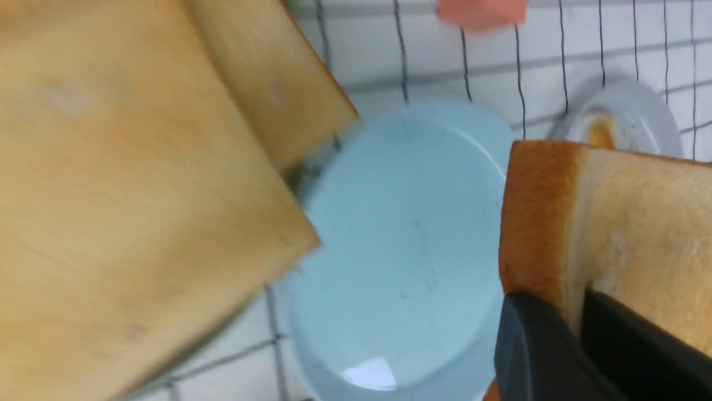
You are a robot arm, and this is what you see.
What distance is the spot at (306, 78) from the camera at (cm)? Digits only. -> 20.2
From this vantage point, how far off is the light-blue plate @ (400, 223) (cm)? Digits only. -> 28.2
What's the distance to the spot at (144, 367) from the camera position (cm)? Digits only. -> 15.6
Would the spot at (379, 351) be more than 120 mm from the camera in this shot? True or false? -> True.
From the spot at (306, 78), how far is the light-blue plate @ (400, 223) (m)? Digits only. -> 0.110
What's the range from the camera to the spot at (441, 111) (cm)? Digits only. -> 28.1
